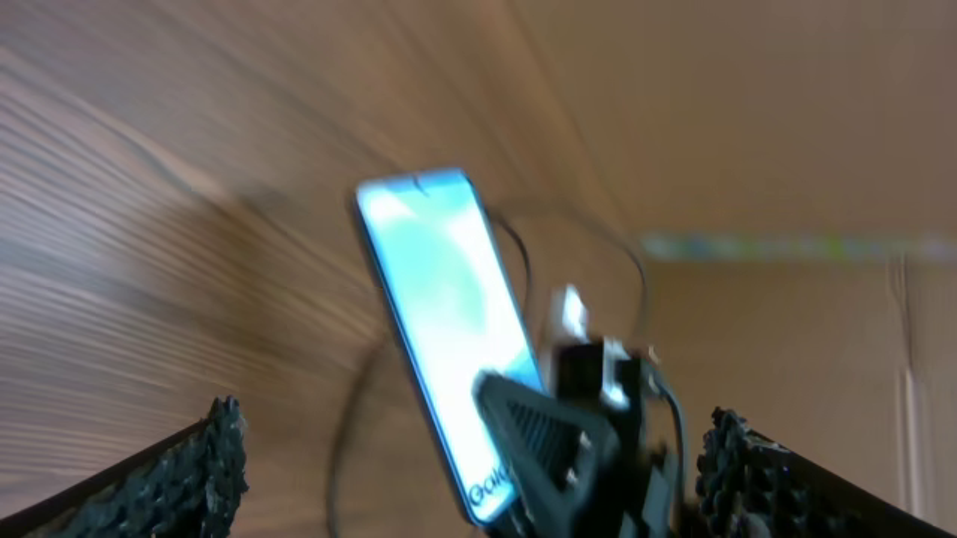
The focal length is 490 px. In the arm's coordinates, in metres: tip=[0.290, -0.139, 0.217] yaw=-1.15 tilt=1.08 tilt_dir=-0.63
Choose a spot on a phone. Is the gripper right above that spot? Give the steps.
Phone: pixel (437, 262)
Spot straight below the gripper: (43, 341)
Offset right in the image ~ 0.104 m
Offset up in the image ~ 0.037 m
Image right, in the arm's axes = (cos(yaw), sin(yaw)) = (cos(-1.15), sin(-1.15)) = (0.408, -0.913)
Image up, in the arm's axes = (-sin(yaw), cos(yaw)) = (0.913, 0.408)
Move = offset right * image right + offset up * image up = 0.104 * (0.408, -0.913) + 0.037 * (0.913, 0.408) = (0.076, -0.080) m
New position = tip + move = (0.290, -0.139) + (0.076, -0.080) = (0.366, -0.219) m
Length of the move = sqrt(0.076**2 + (-0.080)**2) = 0.110 m
Lined up (within 0.02 m)? 0.110 >= 0.02, so no
